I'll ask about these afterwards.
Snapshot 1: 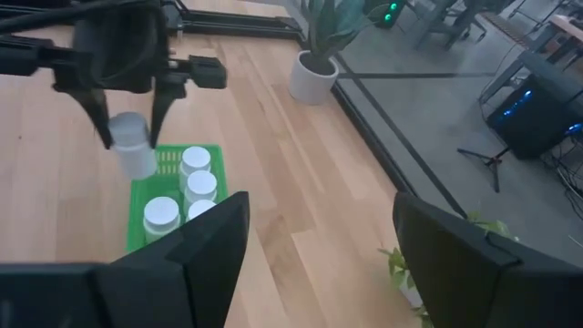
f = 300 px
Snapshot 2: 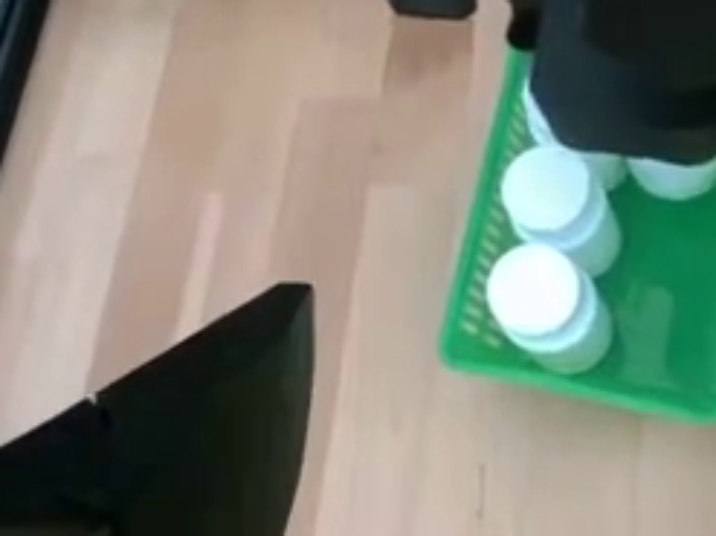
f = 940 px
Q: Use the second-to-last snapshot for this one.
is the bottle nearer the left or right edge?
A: left
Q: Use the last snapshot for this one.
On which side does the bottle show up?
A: right
